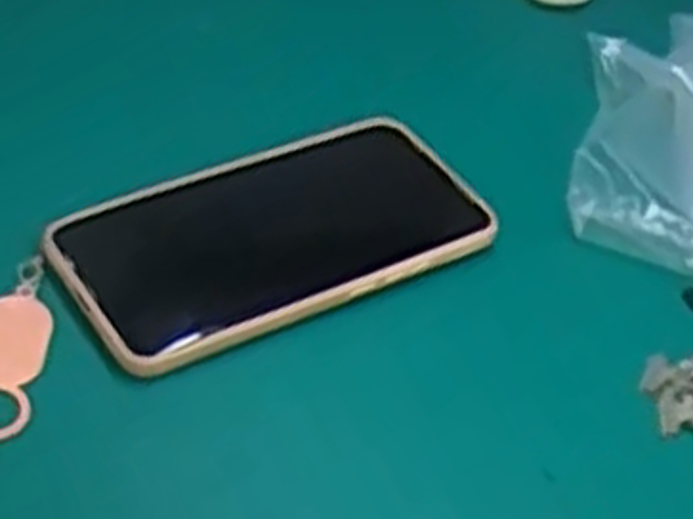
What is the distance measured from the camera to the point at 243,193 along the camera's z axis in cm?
51.9

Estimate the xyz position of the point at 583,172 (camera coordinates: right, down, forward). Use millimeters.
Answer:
(96, -36, 570)

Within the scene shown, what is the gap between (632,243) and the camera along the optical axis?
21.72 inches

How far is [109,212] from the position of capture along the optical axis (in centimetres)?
50.2

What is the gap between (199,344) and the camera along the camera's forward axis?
1.531ft

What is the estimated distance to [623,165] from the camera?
1.887ft

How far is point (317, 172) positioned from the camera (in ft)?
1.754

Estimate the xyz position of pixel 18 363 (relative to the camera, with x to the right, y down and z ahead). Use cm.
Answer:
(-11.0, 3.5, 45.7)

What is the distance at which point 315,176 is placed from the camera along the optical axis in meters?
0.533

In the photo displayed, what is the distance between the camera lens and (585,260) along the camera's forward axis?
0.552 meters

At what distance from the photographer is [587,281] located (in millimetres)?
555

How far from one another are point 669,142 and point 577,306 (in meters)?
0.089

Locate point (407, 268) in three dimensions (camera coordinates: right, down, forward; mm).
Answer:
(22, 3, 508)
